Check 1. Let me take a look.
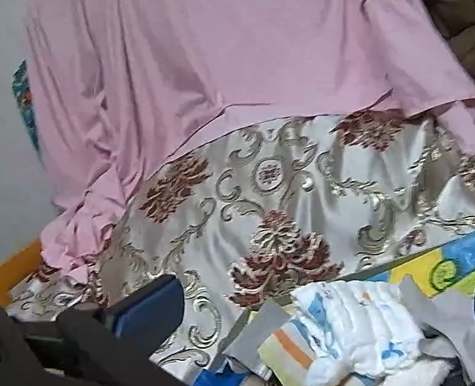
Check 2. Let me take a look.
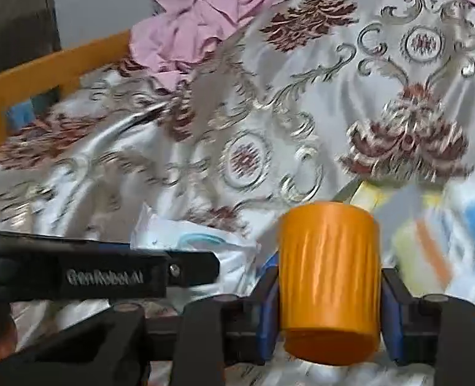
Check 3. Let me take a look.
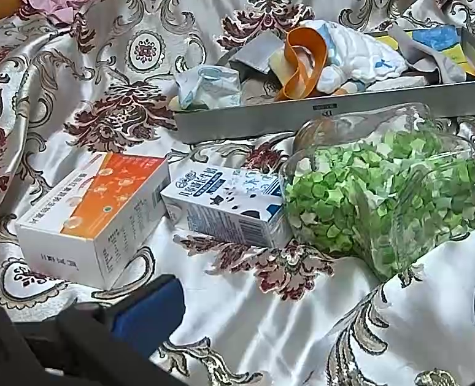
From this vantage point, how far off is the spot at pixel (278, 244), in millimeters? 330 millimetres
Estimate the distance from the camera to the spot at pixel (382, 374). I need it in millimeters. 215 millimetres
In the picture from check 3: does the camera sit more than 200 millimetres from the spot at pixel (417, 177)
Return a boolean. True
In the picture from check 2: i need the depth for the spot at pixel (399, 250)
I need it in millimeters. 336 millimetres
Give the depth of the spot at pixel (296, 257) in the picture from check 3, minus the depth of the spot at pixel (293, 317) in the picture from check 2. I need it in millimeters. 202 millimetres
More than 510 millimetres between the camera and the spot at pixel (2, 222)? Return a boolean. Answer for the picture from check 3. False
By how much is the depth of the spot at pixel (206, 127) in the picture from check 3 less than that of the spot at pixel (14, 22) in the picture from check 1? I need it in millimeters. 802 millimetres
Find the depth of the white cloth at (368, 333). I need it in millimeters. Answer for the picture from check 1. 364 millimetres
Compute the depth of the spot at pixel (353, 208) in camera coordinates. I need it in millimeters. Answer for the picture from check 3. 297 millimetres
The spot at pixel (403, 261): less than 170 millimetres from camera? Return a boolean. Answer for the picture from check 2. False
